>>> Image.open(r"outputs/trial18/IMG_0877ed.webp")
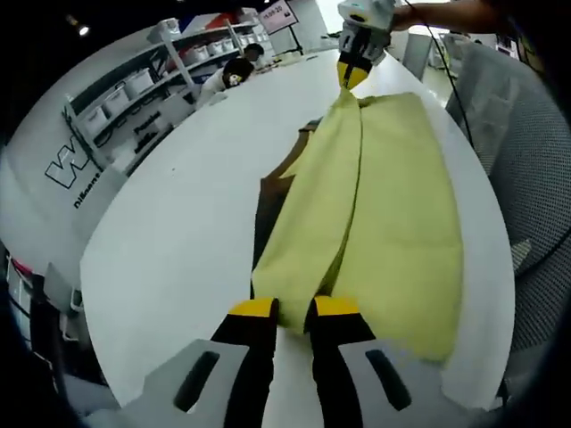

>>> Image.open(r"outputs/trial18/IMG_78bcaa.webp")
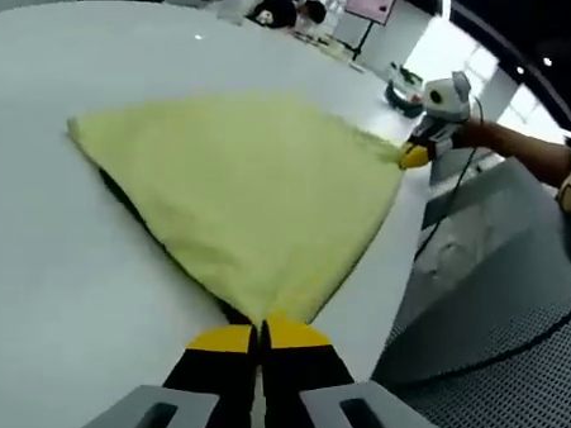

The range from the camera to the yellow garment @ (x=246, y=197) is 18.9 cm.
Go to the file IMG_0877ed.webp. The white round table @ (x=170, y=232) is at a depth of 24.2 cm.
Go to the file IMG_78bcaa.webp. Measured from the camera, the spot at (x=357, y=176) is 29.2 cm away.
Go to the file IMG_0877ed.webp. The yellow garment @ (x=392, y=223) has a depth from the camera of 13.5 cm.
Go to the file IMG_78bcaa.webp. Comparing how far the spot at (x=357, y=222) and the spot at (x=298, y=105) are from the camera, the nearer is the spot at (x=357, y=222).
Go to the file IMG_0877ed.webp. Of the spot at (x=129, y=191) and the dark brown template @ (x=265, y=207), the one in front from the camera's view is the dark brown template @ (x=265, y=207).
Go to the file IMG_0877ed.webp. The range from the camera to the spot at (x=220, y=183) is 26.8 cm.
